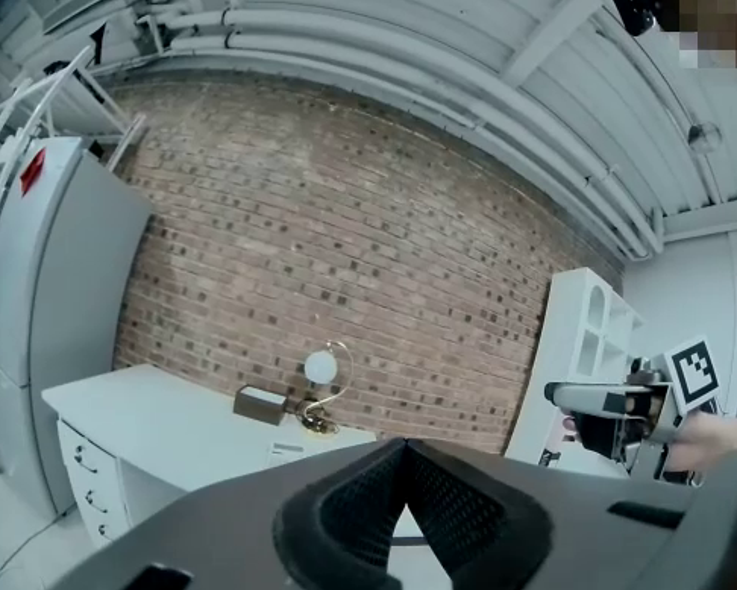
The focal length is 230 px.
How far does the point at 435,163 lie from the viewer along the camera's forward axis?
1234mm

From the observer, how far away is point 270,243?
106.4cm

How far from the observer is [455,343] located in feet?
3.692

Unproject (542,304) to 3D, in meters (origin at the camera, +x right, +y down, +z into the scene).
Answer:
(1.123, 0.031, 1.238)

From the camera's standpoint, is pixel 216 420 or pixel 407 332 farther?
pixel 407 332

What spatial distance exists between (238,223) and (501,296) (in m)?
1.438

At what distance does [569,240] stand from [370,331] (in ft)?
5.379

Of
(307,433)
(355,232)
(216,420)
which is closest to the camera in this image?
(216,420)

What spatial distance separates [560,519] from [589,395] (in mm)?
218

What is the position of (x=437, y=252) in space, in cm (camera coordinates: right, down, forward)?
(35.6, -23.0, 116.7)

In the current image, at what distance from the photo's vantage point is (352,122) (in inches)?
46.99

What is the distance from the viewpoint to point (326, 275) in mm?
1080

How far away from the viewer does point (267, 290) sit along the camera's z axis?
1.038m

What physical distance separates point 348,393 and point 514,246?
4.251ft

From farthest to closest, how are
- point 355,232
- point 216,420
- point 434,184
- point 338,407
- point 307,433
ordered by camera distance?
point 434,184, point 355,232, point 338,407, point 307,433, point 216,420

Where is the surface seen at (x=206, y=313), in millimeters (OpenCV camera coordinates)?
(-756, 65, 988)

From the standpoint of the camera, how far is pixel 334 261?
1.092 m

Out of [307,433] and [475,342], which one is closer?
[307,433]

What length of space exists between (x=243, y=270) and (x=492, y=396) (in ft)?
4.833

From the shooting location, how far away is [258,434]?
28.46 inches

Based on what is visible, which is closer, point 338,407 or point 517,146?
point 338,407

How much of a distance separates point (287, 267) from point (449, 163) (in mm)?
1090

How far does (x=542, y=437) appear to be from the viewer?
2.760 feet
